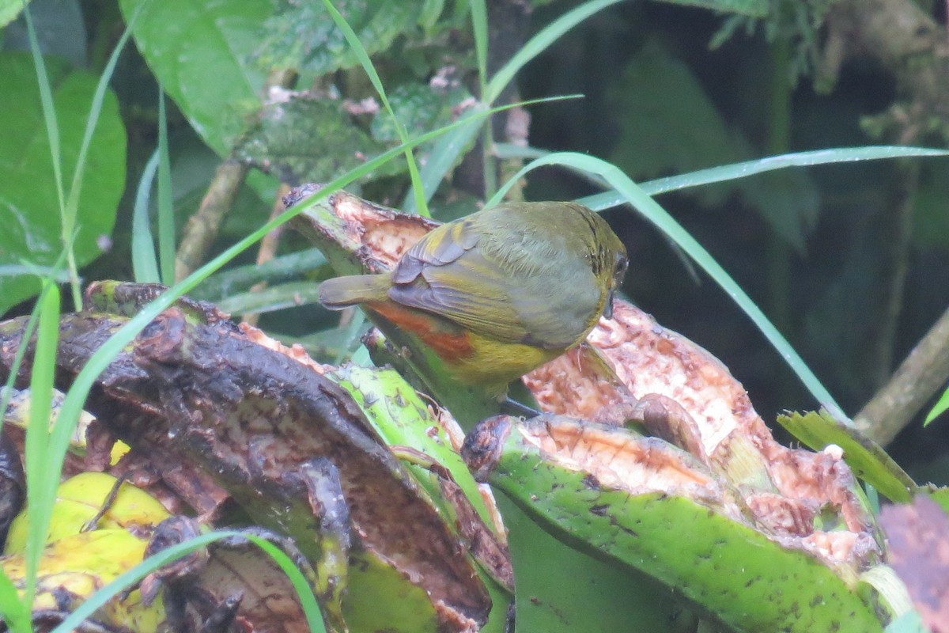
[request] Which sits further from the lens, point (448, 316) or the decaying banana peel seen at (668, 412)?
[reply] point (448, 316)
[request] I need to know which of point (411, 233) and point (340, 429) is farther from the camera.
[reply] point (411, 233)
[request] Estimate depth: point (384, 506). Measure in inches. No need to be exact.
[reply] 15
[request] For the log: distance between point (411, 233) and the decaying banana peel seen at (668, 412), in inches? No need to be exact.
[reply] 5
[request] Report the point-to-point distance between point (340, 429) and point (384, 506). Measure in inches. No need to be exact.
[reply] 1
